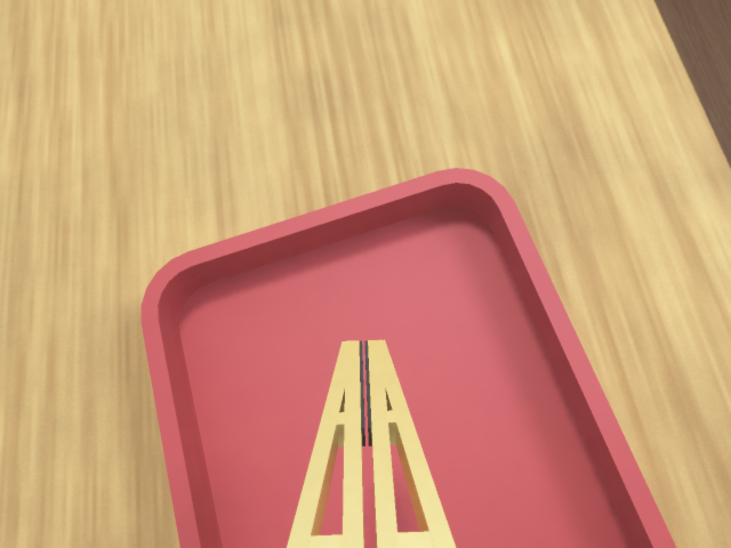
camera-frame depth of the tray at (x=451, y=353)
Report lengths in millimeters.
215
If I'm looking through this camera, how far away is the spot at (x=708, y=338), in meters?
0.212
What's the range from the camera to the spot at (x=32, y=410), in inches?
8.8
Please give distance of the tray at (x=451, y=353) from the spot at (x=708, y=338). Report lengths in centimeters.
9.9
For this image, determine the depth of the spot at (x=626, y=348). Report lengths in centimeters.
21.3
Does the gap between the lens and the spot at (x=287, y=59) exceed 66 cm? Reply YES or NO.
NO.
